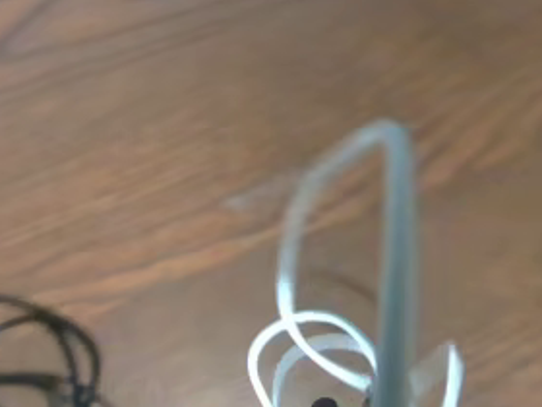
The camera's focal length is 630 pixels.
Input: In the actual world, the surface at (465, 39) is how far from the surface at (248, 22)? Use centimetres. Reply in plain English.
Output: Roughly 18.6 centimeters in a straight line.
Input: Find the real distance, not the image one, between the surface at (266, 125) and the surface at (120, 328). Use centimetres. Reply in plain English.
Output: 20.2 centimeters
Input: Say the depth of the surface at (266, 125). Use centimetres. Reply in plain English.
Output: The depth is 53.0 centimeters.
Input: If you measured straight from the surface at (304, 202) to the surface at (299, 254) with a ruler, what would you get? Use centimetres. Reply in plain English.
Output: Approximately 4.3 centimeters.
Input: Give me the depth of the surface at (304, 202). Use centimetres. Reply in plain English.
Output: Approximately 51.2 centimeters.
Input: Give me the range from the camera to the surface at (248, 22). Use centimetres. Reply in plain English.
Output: Its depth is about 55.1 centimeters.
